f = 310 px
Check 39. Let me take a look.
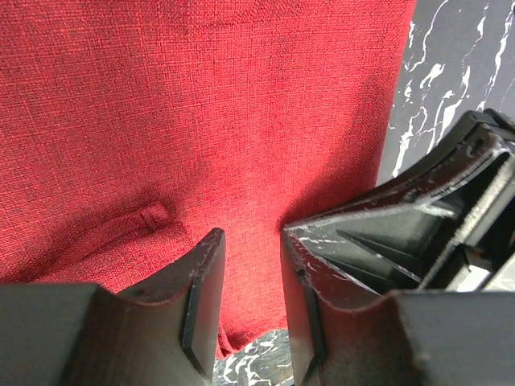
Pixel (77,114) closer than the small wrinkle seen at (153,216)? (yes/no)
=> Yes
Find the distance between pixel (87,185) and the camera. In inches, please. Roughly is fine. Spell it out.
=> Five inches
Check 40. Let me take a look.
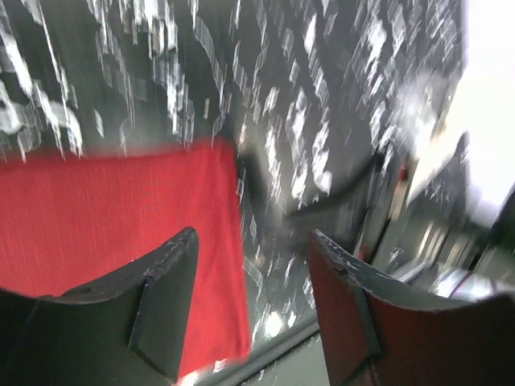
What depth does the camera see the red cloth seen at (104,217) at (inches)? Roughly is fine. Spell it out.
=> Eleven inches
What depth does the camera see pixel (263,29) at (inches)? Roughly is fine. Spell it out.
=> Fourteen inches
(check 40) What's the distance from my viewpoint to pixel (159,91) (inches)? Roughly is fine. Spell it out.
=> Twelve inches
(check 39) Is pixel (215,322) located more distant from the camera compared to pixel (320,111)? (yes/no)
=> No
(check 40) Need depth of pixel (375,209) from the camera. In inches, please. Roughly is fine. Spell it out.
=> Nineteen inches
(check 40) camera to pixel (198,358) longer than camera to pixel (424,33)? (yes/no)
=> No
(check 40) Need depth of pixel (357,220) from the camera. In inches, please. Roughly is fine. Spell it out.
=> Nineteen inches
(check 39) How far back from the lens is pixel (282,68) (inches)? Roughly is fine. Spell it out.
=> Six inches
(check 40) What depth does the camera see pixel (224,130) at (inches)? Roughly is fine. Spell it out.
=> Thirteen inches
